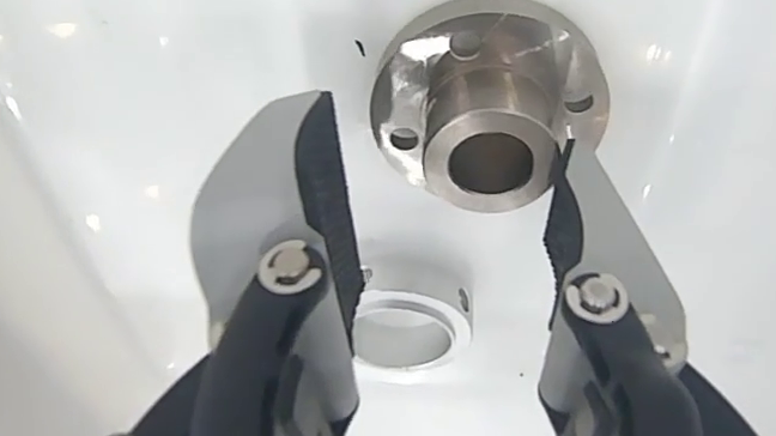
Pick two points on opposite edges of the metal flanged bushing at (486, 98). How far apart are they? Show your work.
Real size ≈ 5.4 cm
Opposite edges: (403, 174), (571, 22)
Size in pixels = sqrt((571 - 403)^2 + (174 - 22)^2) = 227 px
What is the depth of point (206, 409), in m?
0.072
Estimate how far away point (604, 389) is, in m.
0.076
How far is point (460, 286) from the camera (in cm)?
18.8
